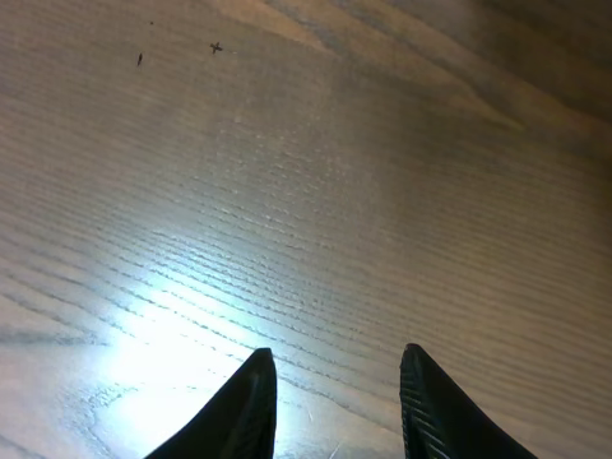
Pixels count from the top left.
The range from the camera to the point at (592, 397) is 21.8 centimetres.
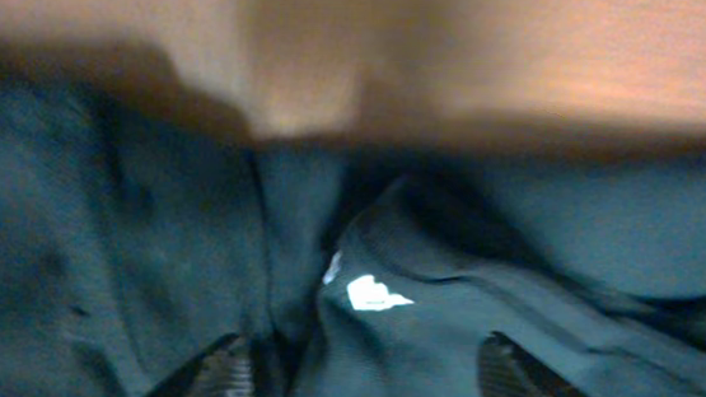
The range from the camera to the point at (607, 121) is 15.2 centimetres.
